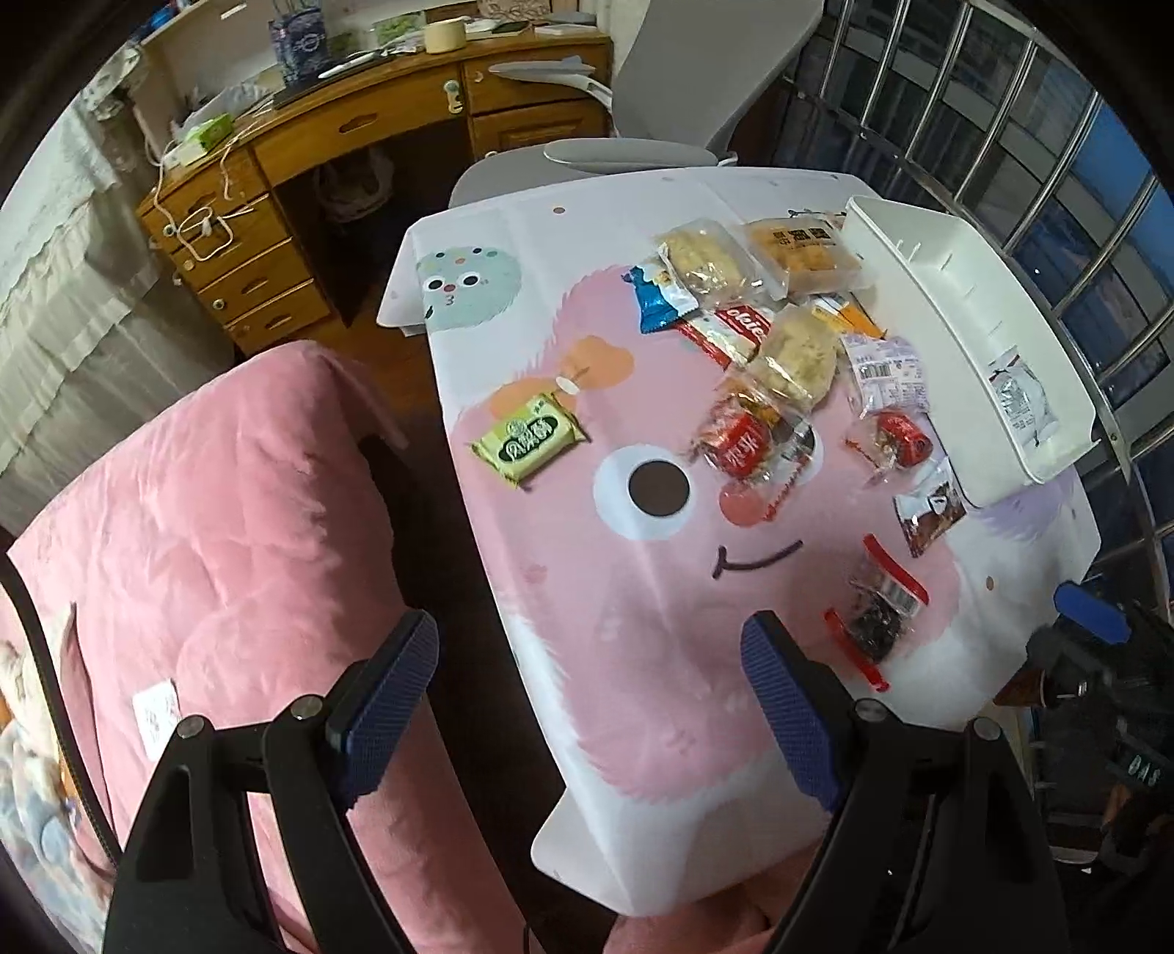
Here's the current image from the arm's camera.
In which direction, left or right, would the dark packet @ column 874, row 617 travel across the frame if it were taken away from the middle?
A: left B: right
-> B
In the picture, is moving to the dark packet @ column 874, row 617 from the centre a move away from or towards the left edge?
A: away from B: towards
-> A
